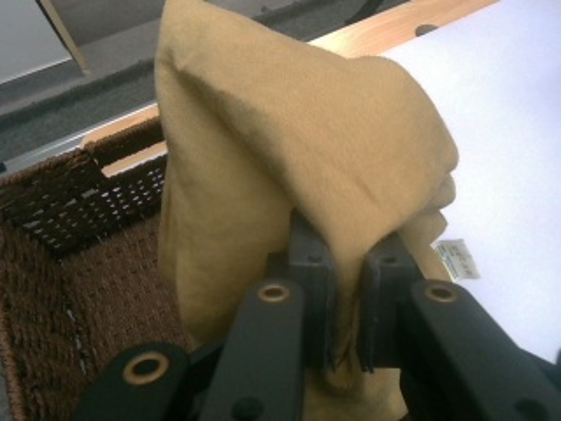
Work out whether the cloth seen at x=293, y=139 or the basket seen at x=37, y=255 is the more distant one.
=> basket
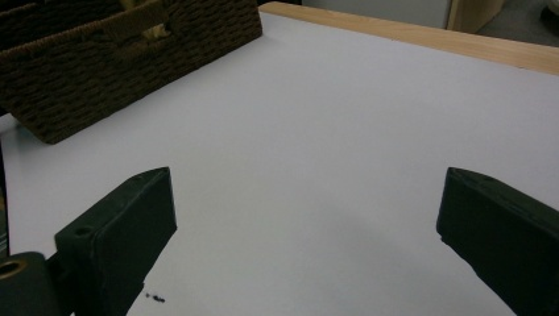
Work out whether the point at x=214, y=111 or the point at x=297, y=228 is the more distant one.
=> point at x=214, y=111
